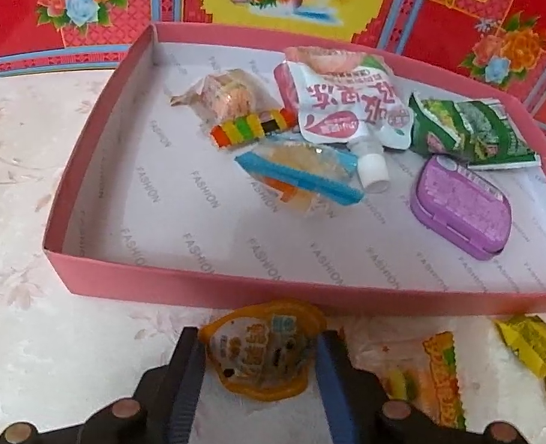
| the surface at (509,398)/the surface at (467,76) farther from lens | surface at (467,76) |
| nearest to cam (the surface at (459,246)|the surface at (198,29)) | surface at (459,246) |
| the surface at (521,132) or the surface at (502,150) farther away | surface at (521,132) |
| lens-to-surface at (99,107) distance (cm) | 15 |
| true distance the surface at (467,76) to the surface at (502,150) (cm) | 7 |
